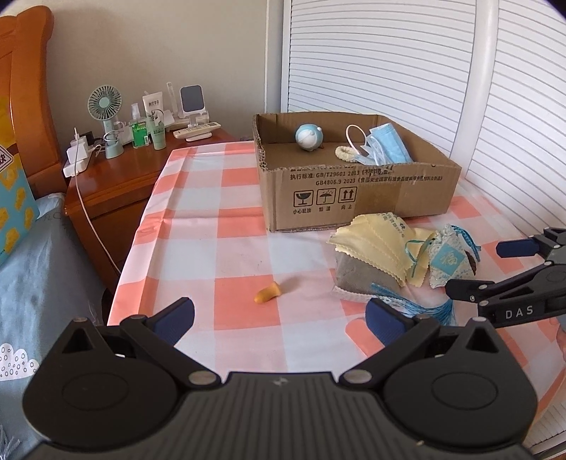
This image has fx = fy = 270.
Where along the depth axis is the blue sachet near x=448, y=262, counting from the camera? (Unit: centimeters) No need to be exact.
22cm

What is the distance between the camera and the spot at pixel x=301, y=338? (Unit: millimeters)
194mm

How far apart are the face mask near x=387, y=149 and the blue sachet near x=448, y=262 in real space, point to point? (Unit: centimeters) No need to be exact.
18cm

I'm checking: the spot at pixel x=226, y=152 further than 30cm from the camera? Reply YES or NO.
YES

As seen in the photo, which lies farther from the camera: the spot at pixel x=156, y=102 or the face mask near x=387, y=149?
The spot at pixel x=156, y=102

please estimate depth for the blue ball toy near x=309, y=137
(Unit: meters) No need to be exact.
0.40m

